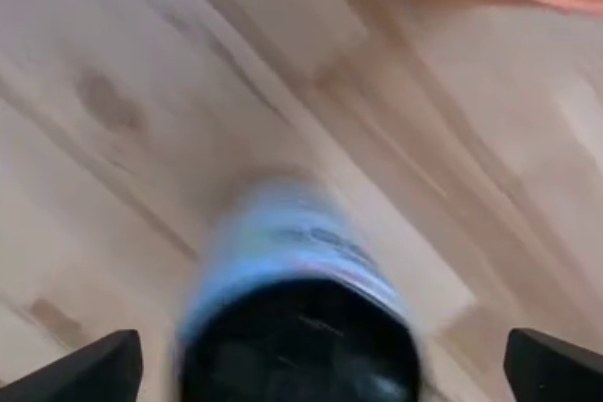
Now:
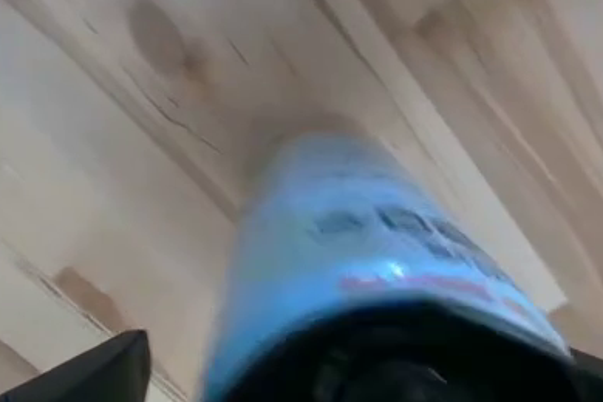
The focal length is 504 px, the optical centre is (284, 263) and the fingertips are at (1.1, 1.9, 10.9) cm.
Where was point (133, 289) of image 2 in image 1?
[99, 316]
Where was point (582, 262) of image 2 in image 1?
[482, 264]
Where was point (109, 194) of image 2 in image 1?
[72, 233]
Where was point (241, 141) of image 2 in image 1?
[180, 181]
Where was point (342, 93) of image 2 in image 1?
[260, 136]
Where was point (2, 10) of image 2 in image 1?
out of view
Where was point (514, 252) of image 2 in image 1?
[423, 261]
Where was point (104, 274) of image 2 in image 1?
[73, 303]
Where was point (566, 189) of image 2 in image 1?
[458, 203]
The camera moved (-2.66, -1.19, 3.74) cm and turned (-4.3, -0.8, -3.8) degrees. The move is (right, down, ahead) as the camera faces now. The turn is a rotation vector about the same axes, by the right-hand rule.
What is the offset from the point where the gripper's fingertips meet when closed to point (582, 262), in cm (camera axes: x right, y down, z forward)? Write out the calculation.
Match in image 1: (482, 264)
Lens distortion: small
Corrected for the turn = (482, 264) rotated by (4.3, 0.8, 3.8) degrees = (491, 240)
Shift in x = 491 - 582 = -91 px
Pixels from centre = 491 - 284 = 207 px
Depth = (focal length · move right - pixels from centre · move ahead) / shift = (504 · (-2.66) - 207 · 3.74) / (-91) = (-1340.64 - 774.18) / (-91) = -2114.82 / (-91) = 23.2 cm
Right of the camera ≈ 13.9 cm
Down from the camera ≈ -0.1 cm
Offset = (right, down, depth) - fingertips = (13.9, -0.1, 23.2) - (1.1, 1.9, 10.9) = (12.8, -2.0, 12.3) cm
Would the fingertips close on that exact spot? no
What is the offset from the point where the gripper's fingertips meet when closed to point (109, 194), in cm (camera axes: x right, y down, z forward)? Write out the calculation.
Match in image 1: (72, 233)
Lens distortion: small
Corrected for the turn = (72, 233) rotated by (4.3, 0.8, 3.8) degrees = (82, 181)
Shift in x = 82 - 109 = -27 px
Pixels from centre = 82 - 284 = -202 px
Depth = (focal length · move right - pixels from centre · move ahead) / shift = (504 · (-2.66) - (-202) · 3.74) / (-27) = (-1340.64 - (-755.48)) / (-27) = -585.16 / (-27) = 21.7 cm
Right of the camera = (x - centre x) · depth / focal length = (109 - 284) · 21.7 / 504 = -7.5 cm
Down from the camera = (y - centre y) · depth / focal length = (194 - 263) · 21.7 / 504 = -3.0 cm
Offset = (right, down, depth) - fingertips = (-7.5, -3.0, 21.7) - (1.1, 1.9, 10.9) = (-8.6, -4.9, 10.8) cm
Would the fingertips close on that exact spot? no
